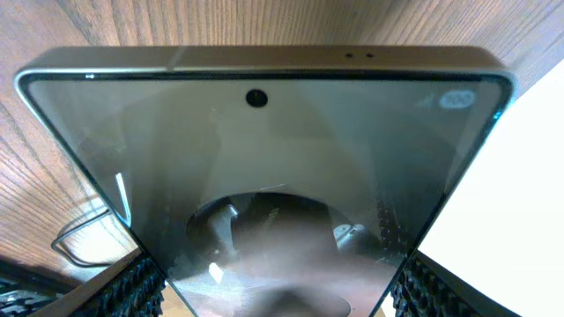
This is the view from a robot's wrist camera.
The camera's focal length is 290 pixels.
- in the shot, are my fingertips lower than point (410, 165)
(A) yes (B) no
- (A) yes
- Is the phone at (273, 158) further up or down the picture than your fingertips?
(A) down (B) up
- (B) up
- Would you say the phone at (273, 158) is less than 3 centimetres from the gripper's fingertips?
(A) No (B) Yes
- (A) No
